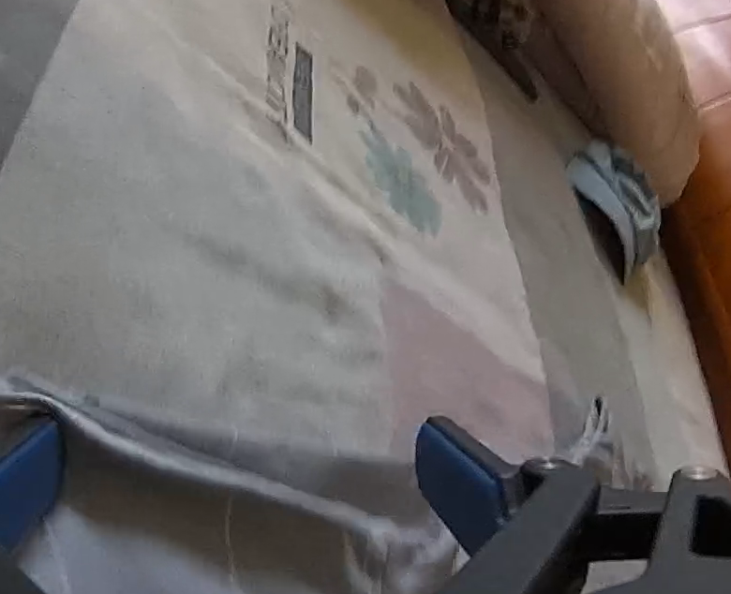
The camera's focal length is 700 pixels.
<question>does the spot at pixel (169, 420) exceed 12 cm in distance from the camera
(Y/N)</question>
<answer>Y</answer>
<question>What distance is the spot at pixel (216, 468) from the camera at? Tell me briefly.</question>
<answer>The camera is 17.5 cm from the spot at pixel (216, 468).</answer>
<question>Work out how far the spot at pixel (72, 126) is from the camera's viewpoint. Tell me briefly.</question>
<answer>Roughly 19.3 cm from the viewpoint.</answer>
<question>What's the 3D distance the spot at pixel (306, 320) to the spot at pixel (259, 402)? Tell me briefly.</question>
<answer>Around 4.7 cm.</answer>
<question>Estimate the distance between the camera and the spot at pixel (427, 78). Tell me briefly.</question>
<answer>Its depth is about 52.1 cm.</answer>
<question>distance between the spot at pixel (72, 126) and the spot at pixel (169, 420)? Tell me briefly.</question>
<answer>It's about 9.3 cm.</answer>
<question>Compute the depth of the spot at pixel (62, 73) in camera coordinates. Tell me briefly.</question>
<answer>Approximately 19.7 cm.</answer>
